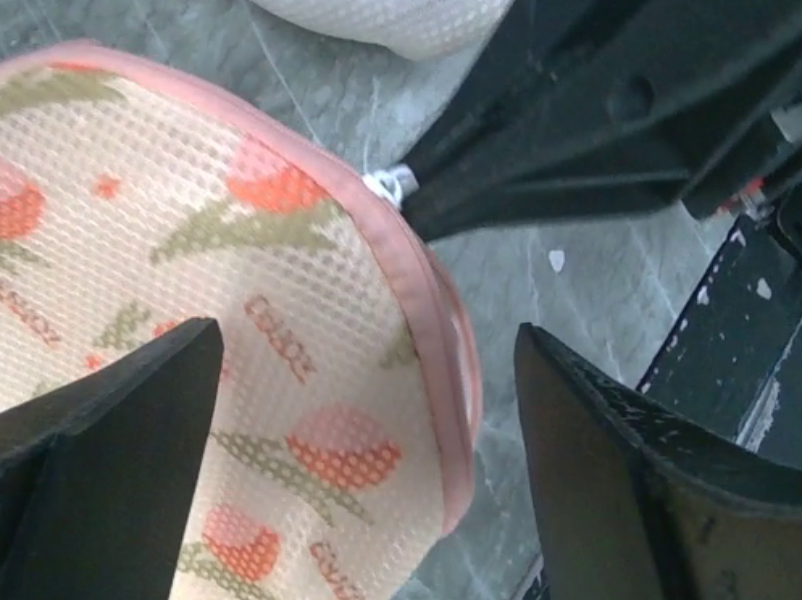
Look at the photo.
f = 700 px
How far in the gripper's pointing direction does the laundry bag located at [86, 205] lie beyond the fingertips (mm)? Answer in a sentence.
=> To be level with the laundry bag located at [86, 205], the gripper must still advance 28 millimeters.
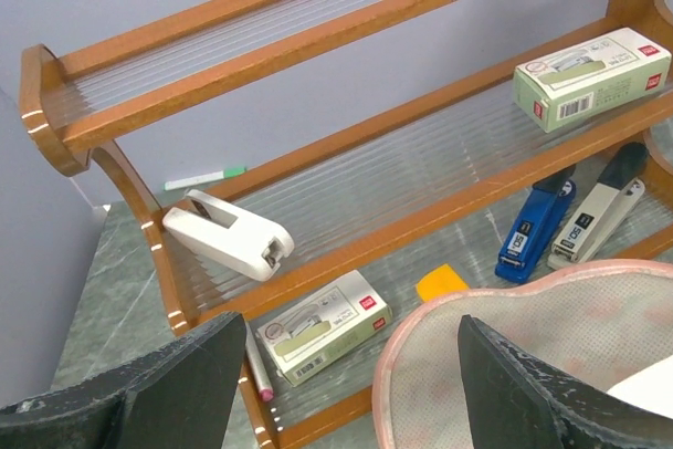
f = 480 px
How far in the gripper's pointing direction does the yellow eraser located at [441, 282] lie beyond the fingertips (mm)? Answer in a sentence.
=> To be level with the yellow eraser located at [441, 282], the gripper must still advance 200 millimeters.
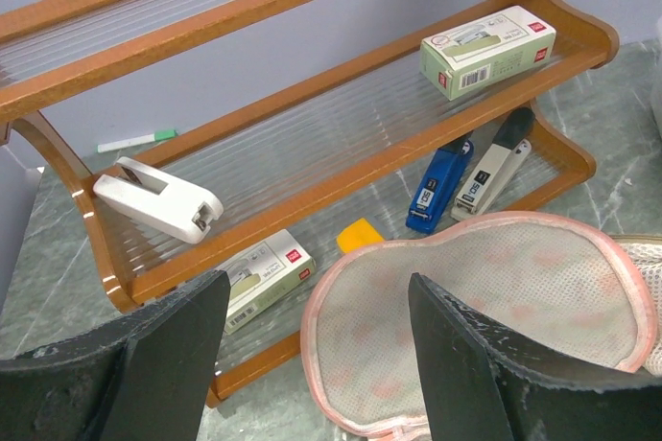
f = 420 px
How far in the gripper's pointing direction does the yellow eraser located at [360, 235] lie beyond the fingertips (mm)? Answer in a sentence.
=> To be level with the yellow eraser located at [360, 235], the gripper must still advance 200 millimeters.
